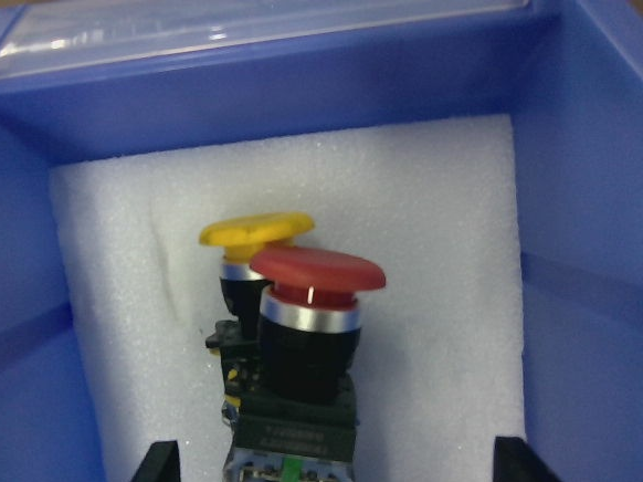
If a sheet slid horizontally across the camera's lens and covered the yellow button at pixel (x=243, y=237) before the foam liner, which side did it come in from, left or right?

left

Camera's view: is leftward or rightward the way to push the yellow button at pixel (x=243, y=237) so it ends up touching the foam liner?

rightward

